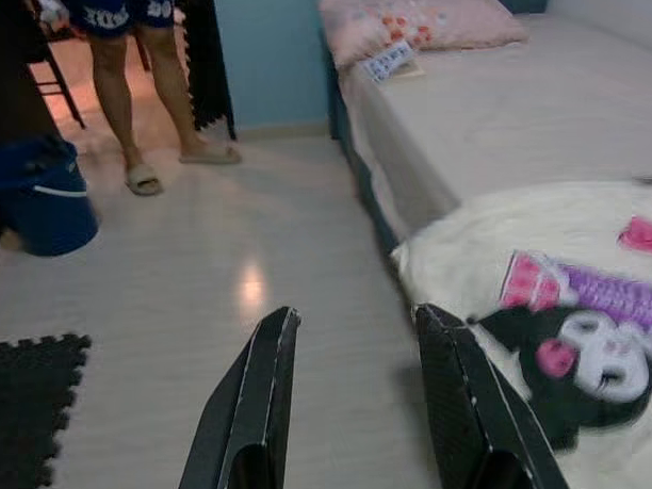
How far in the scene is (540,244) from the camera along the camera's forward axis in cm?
59.2

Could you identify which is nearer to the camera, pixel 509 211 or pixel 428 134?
pixel 509 211

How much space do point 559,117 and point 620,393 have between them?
728 mm

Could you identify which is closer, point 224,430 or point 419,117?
point 224,430

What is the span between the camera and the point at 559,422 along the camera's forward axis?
44.0cm

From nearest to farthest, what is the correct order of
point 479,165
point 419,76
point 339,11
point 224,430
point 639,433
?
1. point 224,430
2. point 639,433
3. point 479,165
4. point 419,76
5. point 339,11

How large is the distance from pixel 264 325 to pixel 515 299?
1.688 ft

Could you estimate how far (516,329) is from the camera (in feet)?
1.714

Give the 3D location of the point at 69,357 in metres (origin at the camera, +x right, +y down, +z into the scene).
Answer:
(-0.627, 0.277, 1.073)

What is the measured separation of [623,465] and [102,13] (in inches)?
62.62

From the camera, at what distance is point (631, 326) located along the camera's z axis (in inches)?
18.64

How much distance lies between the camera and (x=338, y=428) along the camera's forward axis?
3.001 ft

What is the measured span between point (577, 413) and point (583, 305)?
131 mm

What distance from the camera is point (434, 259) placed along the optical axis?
25.90 inches

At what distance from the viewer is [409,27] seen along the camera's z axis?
4.530 ft

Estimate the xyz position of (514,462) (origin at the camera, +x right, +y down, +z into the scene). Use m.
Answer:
(0.029, 0.034, 0.067)

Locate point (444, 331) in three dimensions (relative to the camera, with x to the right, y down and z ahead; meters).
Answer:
(0.025, 0.019, 0.093)

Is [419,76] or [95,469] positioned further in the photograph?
[419,76]

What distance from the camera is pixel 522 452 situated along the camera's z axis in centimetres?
6.7

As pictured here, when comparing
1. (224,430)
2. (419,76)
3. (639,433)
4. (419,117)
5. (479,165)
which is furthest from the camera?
(419,76)

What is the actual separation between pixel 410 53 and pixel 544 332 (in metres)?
0.989

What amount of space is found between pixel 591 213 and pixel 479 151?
0.955 feet

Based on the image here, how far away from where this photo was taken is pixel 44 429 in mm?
936
